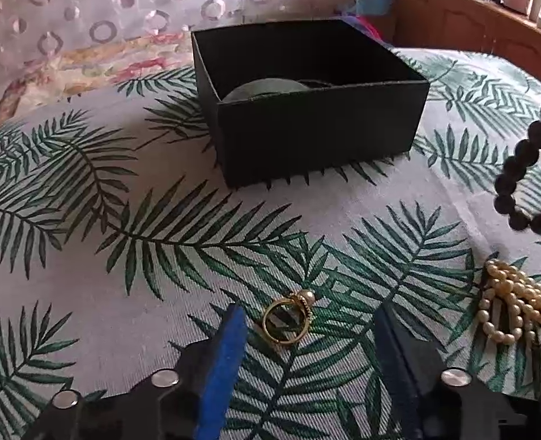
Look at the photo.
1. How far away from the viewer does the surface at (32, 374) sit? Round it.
About 12 centimetres.
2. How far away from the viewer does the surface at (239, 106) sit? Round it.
About 16 centimetres.
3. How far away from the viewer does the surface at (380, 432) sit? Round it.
About 11 centimetres.
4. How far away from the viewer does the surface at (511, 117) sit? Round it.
About 27 centimetres.
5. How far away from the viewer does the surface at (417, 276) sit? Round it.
About 16 centimetres.
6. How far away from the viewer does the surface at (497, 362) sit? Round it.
About 12 centimetres.
